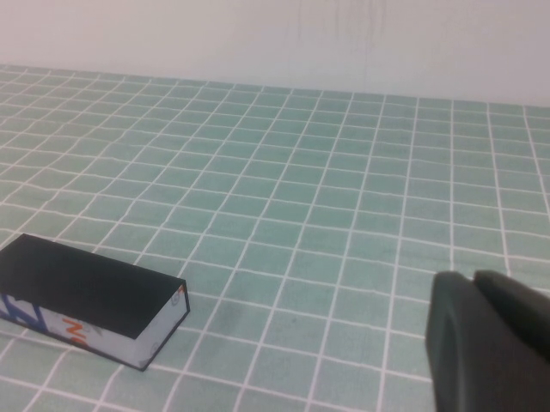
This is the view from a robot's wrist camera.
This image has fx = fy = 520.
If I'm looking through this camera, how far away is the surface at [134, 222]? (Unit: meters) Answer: 0.57m.
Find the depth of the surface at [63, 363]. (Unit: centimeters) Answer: 41cm.
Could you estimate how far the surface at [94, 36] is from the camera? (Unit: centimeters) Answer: 90cm.
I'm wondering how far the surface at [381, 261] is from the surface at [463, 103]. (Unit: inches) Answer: 16in.
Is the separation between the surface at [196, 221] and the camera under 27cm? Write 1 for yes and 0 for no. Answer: 0
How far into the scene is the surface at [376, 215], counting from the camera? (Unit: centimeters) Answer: 57cm.
